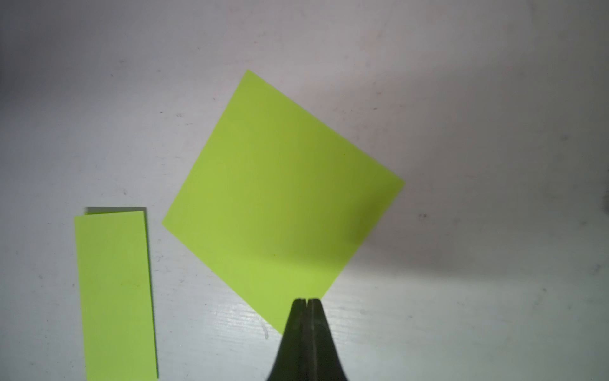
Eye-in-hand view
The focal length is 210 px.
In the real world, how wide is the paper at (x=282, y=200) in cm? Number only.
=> 12
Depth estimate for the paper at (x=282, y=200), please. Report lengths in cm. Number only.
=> 13
